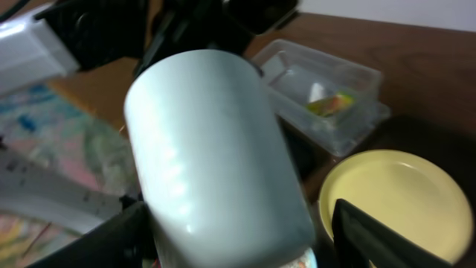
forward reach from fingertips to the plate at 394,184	0.237 m
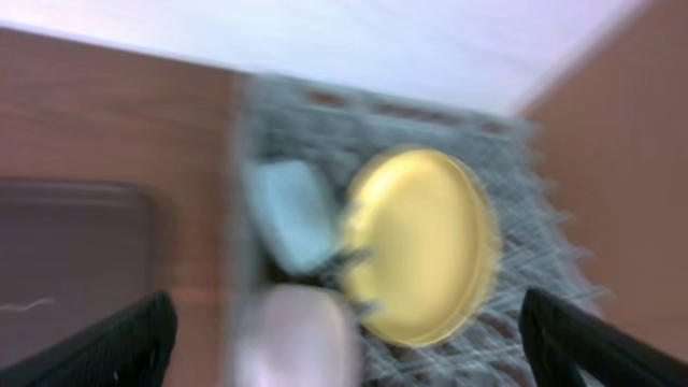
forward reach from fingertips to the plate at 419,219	0.249 m
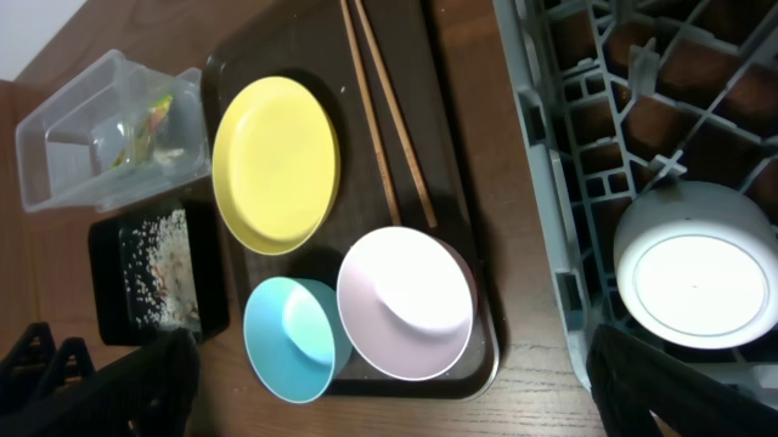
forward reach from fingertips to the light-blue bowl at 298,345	0.256 m
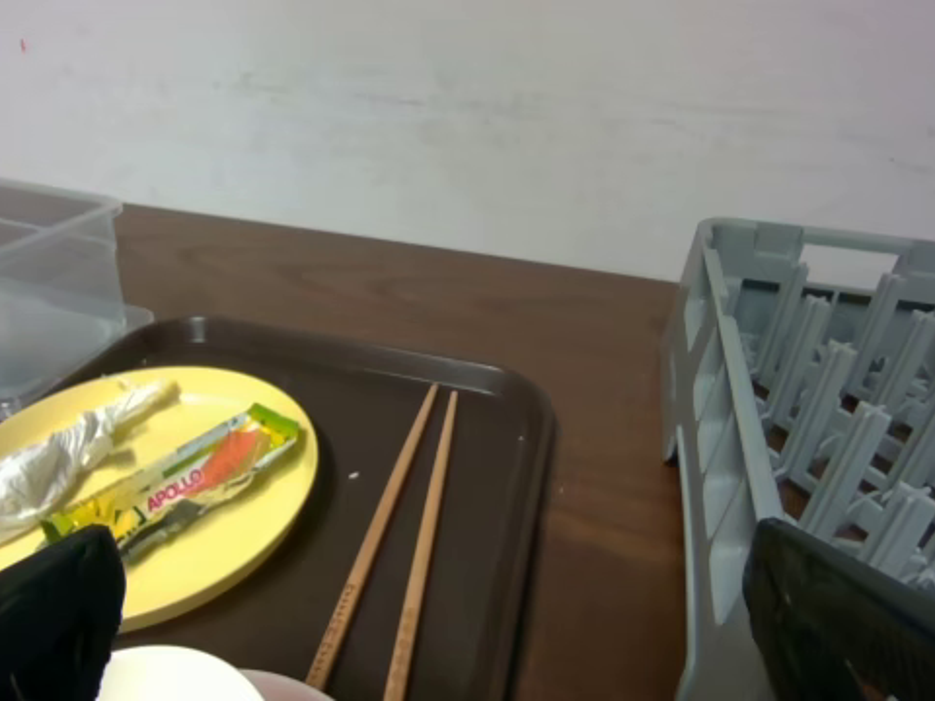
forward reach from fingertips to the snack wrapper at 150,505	0.182 m
